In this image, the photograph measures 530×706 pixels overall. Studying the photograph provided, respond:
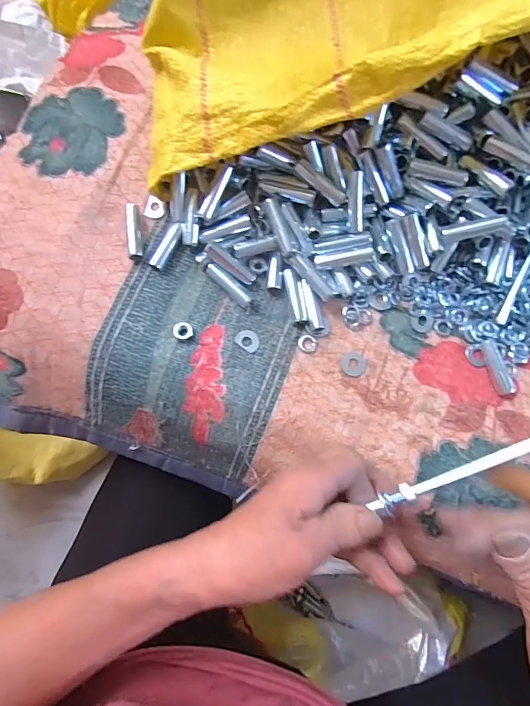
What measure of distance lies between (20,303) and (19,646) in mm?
216

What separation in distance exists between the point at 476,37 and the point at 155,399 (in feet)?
0.980

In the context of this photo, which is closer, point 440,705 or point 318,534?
point 318,534

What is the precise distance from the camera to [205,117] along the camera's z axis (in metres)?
0.278

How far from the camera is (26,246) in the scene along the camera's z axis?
0.311 metres

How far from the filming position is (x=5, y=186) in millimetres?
331

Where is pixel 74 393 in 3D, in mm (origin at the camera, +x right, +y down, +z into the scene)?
(-149, 32, 325)

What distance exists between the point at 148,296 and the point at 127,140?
0.435 feet

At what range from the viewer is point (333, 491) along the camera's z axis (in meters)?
0.249

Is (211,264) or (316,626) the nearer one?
(211,264)

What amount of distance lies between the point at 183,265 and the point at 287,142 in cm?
12.1

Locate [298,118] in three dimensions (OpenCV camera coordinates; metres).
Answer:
(0.021, -0.145, 0.257)

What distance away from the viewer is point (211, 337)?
0.314 m

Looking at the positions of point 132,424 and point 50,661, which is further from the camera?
point 132,424

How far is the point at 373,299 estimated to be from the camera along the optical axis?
13.04 inches

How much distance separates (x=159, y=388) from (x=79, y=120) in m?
0.233

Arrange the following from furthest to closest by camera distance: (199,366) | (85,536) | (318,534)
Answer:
(85,536) → (199,366) → (318,534)

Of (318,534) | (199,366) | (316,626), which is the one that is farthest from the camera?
(316,626)

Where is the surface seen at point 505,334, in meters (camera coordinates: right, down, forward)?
(0.190, -0.015, 0.329)

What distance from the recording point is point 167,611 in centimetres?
23.6

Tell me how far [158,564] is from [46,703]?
0.112m

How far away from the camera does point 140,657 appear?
0.978 feet

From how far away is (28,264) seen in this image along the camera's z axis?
0.309 meters
